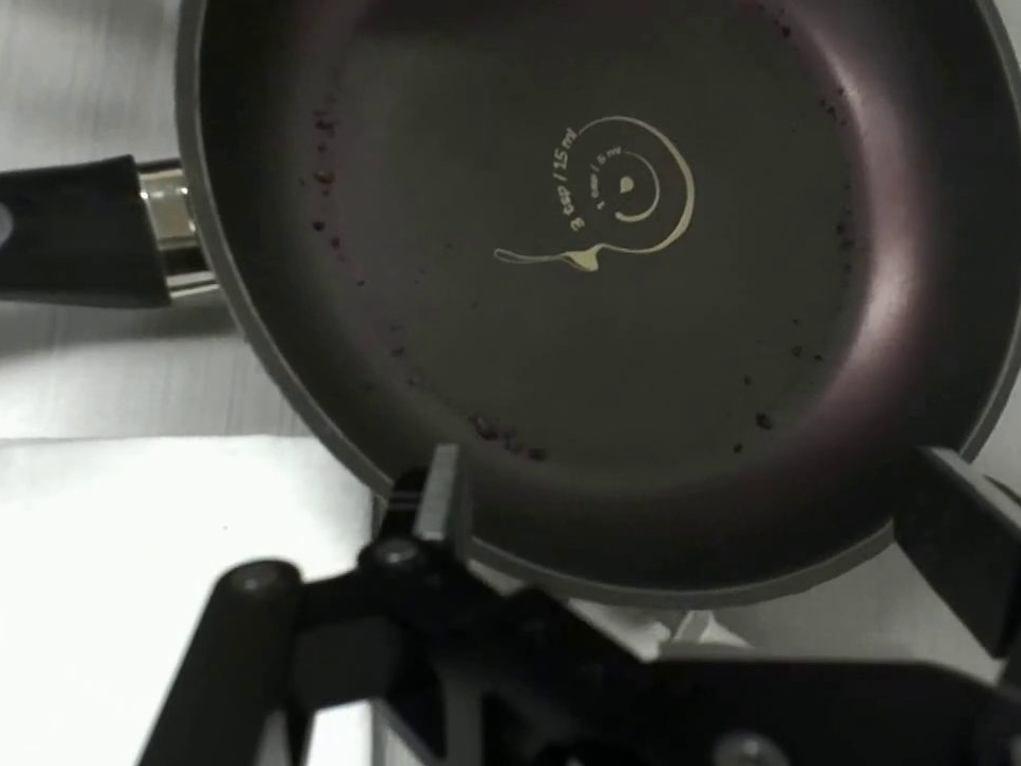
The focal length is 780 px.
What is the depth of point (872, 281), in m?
0.334
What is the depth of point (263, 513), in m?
0.259
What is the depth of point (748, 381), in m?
0.320
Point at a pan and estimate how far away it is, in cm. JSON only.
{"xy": [612, 240], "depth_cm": 30.9}
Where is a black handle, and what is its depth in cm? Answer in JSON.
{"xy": [26, 235], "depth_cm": 19.1}
